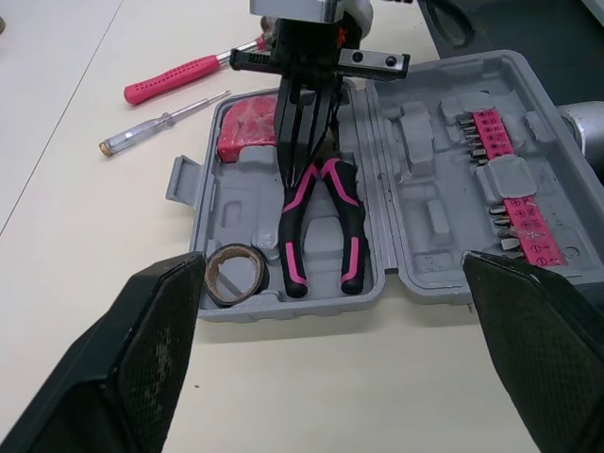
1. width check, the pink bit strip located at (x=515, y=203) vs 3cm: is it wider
No.
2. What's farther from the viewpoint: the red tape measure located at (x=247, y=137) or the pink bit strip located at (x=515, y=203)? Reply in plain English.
I think the red tape measure.
